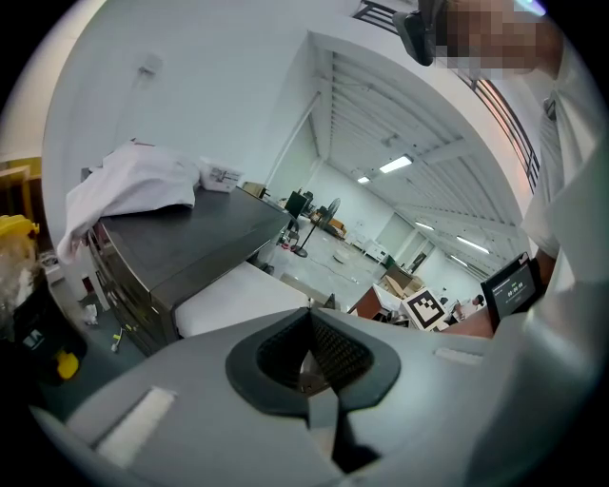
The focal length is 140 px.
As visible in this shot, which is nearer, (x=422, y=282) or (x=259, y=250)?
(x=259, y=250)

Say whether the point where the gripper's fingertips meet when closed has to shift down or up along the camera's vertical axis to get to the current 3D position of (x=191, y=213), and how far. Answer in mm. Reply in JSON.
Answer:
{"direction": "up", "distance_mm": 110}

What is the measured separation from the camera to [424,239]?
5.008m

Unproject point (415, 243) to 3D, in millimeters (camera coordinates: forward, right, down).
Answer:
(5140, 4498, 187)

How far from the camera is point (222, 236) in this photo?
26.4cm

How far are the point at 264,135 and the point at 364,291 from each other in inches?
136.58

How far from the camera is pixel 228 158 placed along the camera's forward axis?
3.634 feet

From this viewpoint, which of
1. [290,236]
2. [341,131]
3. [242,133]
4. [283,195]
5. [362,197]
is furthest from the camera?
[362,197]

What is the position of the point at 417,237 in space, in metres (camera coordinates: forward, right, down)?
(5.050, 4.521, -0.088)

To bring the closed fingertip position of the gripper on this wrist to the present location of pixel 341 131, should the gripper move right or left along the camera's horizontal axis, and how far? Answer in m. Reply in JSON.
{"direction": "right", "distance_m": 0.807}

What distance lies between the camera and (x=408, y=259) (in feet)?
17.576

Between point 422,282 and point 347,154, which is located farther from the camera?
point 422,282

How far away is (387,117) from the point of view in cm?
160.2

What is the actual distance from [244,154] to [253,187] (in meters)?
0.572

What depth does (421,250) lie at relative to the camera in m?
5.147

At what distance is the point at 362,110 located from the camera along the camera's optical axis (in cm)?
179.1

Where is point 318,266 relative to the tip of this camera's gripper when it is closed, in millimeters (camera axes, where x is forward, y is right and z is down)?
(2905, 244, 527)

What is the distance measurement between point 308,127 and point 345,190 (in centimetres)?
294.0

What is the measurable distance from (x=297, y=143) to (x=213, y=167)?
2.833m

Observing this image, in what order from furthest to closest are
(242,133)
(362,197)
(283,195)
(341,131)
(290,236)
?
(362,197)
(283,195)
(341,131)
(290,236)
(242,133)

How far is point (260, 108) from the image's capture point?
101.4cm

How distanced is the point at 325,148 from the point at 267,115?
383.0 centimetres

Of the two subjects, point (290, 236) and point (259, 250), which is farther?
point (290, 236)

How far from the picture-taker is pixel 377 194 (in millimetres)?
4914

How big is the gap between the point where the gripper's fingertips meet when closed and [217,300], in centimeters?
16.2

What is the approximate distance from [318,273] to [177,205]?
8.804 feet

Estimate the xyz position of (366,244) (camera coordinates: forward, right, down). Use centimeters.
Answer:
(560.4, 245.4, 22.1)
